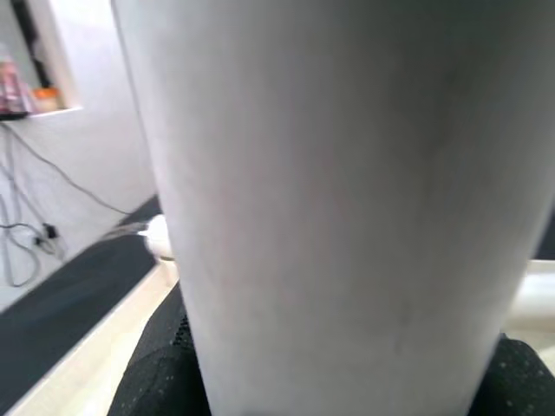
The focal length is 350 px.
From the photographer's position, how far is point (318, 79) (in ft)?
0.124

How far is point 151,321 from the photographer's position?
0.075 m

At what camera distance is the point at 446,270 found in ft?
0.153

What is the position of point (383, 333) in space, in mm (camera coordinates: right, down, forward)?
(15, 19, 51)

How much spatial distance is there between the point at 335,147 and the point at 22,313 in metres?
0.468

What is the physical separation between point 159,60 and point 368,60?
0.025m

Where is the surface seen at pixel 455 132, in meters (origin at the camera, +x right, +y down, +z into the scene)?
(0.020, -0.008, 0.039)

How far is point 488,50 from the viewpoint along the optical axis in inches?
1.42

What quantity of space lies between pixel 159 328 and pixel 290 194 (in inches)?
1.82

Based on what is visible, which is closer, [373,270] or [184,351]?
[373,270]

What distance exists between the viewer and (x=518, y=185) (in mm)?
44

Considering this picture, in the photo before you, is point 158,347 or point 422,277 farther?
point 158,347

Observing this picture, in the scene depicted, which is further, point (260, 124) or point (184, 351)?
point (184, 351)

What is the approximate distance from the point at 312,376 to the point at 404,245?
28 mm

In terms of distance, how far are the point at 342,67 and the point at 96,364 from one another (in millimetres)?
310

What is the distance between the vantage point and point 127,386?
62 mm

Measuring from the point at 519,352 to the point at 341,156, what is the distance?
59mm

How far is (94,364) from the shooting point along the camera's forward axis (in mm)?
269

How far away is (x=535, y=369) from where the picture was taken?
0.065 meters

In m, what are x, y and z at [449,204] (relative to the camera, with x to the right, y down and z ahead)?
(0.021, 0.000, 0.042)

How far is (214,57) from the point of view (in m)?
0.040
